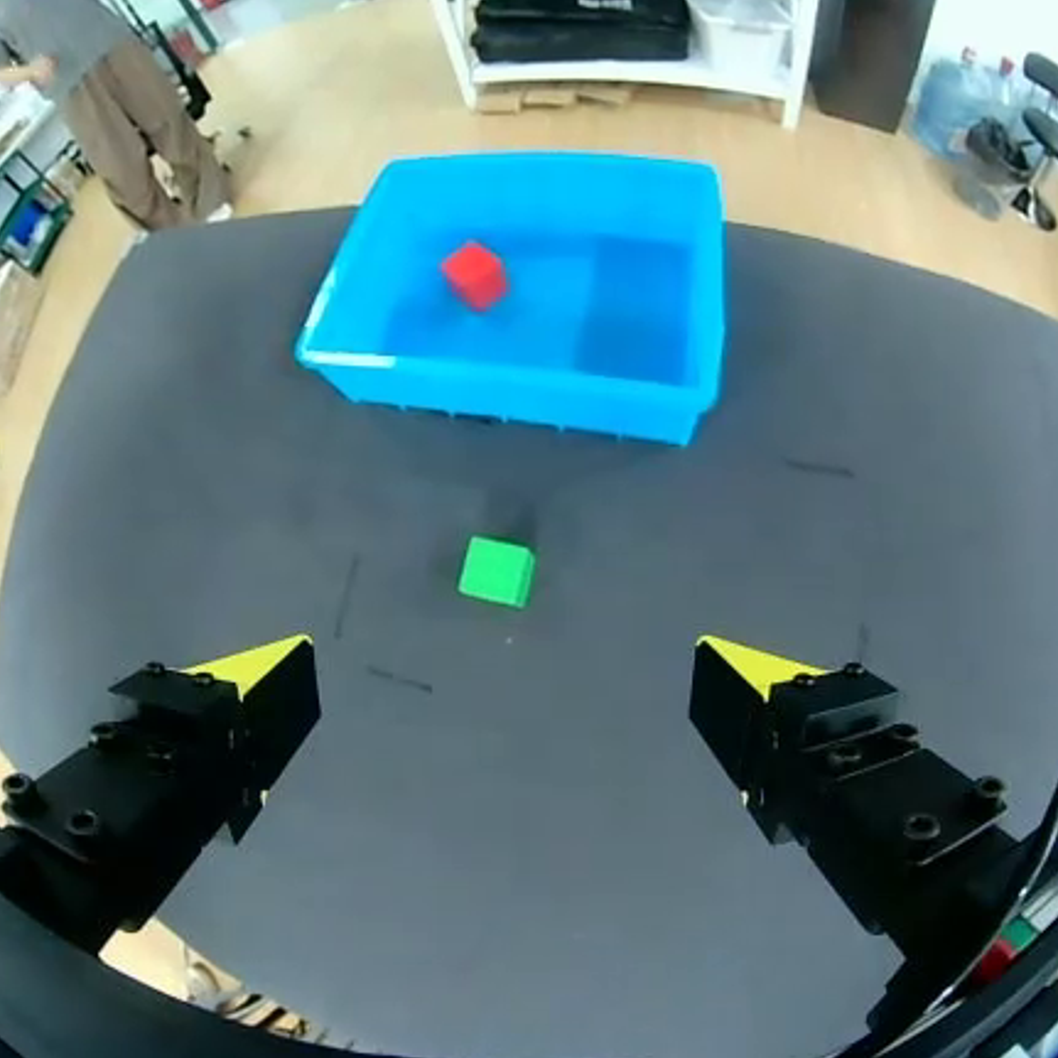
[request] Measure the width of the green cube at pixel (x=497, y=570) from the image. In metres, please. Leave out the unit.
[reply] 0.036
[request] i need the depth for the red cube at pixel (x=474, y=273)
In metres, please. Leave out the unit.
[reply] 0.314
[request] Please estimate how far the blue plastic box at pixel (x=501, y=401) lies from the green cube at pixel (x=497, y=570). In metres, please. Leave out the unit.
[reply] 0.090
